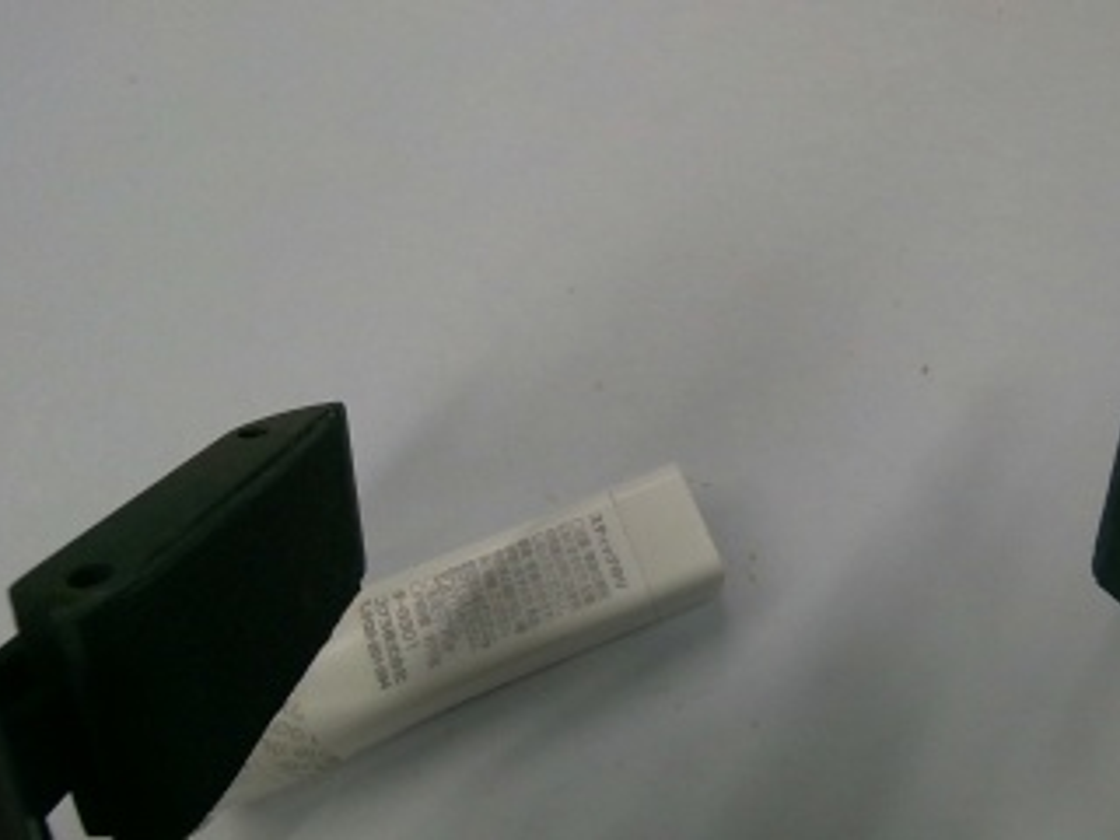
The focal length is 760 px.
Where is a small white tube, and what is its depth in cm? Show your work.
Pixel: (509, 621)
Edges: (424, 564), (482, 692)
Size in the image = sqrt((482 - 424)**2 + (692 - 564)**2) = 141 px
True size ~ 2.1 cm
Distance from the camera = focal length * true size / size in the image = 760 * 2.1 / 141 = 11.3 cm
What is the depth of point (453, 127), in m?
0.17
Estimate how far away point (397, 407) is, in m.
0.15
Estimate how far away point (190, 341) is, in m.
0.16
